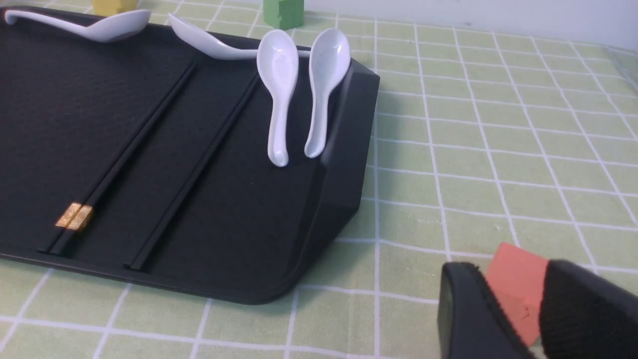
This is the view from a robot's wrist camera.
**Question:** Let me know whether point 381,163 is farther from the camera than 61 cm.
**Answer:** no

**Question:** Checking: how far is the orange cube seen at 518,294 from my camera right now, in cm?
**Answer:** Around 23.3 cm.

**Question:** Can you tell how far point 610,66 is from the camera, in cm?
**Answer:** Close to 50.2 cm.

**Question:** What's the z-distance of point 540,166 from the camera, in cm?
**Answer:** I'd estimate 36.3 cm.

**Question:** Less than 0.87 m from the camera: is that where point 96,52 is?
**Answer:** yes

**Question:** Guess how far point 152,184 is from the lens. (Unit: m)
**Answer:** Estimated at 0.318 m.

